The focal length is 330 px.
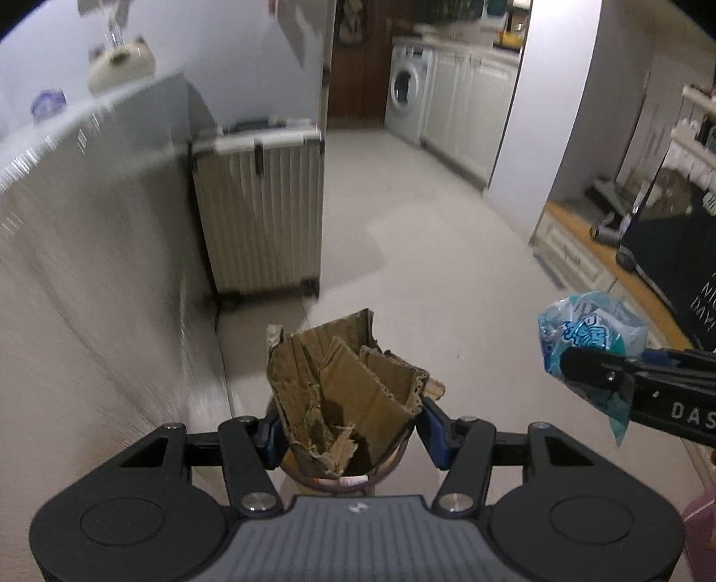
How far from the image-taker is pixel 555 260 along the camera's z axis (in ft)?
4.529

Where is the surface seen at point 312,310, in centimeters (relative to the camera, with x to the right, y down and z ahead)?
(-14.6, -5.2, 108.4)

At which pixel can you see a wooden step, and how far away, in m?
(606, 254), 1.097 m

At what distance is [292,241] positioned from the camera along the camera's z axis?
3.088 ft

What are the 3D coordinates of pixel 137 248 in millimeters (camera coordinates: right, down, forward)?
(-262, -93, 326)

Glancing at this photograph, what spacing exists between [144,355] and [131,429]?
10.3 cm

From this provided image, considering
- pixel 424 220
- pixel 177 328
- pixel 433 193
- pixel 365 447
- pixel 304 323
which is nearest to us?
pixel 365 447

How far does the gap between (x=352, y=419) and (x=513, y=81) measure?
75.36 inches

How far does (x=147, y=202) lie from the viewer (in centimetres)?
37.4

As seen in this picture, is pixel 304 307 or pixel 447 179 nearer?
pixel 304 307

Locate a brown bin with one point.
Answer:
[358,479]

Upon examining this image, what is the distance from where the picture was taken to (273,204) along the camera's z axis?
831mm

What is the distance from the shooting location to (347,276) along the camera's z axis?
47.71 inches

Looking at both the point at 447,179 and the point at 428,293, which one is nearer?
the point at 428,293

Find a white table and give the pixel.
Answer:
(67, 215)

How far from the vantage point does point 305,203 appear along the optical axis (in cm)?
86.1

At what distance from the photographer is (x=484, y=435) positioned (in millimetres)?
94

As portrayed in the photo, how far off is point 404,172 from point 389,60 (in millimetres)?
1502

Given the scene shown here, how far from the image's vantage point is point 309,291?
110.6 cm

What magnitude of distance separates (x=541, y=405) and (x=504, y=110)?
151.8 centimetres

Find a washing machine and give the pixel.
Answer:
[405, 94]

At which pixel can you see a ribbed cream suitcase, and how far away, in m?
(260, 202), 0.812 m
